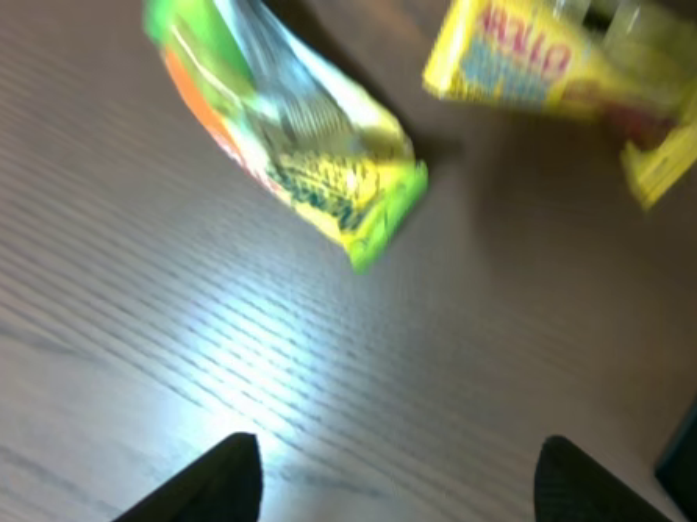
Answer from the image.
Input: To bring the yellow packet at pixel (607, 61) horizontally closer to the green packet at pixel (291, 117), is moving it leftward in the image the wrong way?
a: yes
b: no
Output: b: no
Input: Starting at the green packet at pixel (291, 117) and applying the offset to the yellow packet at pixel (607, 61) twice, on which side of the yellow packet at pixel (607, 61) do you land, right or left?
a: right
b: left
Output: a: right
